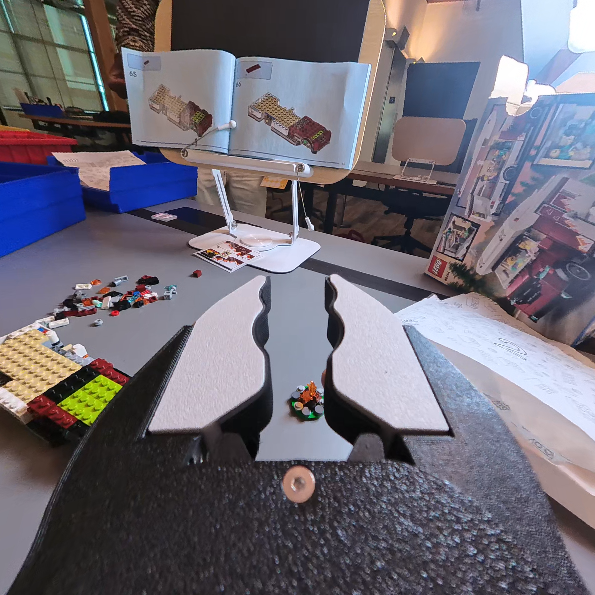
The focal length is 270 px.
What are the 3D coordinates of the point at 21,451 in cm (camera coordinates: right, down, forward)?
(-19.3, 10.8, 18.9)

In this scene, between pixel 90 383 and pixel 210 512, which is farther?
pixel 90 383

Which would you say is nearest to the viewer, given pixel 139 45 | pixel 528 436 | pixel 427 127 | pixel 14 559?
pixel 14 559

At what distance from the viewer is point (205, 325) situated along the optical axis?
0.09 m

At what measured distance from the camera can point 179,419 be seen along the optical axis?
2.55 inches

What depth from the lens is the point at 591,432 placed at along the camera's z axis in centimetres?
18.0

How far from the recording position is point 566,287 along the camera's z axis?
315 millimetres

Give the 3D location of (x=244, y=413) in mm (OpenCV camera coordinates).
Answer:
(-13, 29, 68)

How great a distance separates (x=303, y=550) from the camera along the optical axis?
42mm

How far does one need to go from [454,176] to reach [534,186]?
170.5cm

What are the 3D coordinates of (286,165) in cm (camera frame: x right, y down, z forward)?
(-1.6, -18.9, 38.4)

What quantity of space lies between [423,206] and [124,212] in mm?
1674

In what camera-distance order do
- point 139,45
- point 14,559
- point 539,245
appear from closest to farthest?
1. point 14,559
2. point 539,245
3. point 139,45

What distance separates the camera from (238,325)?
94 millimetres

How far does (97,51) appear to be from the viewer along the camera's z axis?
3401 millimetres

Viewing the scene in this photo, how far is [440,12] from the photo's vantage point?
4.89 metres

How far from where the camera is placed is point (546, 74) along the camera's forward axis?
1.347 feet

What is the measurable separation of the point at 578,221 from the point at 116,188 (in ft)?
2.61

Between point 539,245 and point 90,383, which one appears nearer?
point 90,383

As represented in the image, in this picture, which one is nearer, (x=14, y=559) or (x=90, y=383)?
(x=14, y=559)

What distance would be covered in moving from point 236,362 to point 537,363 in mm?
302

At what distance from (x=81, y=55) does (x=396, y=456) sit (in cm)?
752.2

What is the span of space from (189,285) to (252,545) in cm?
38.7
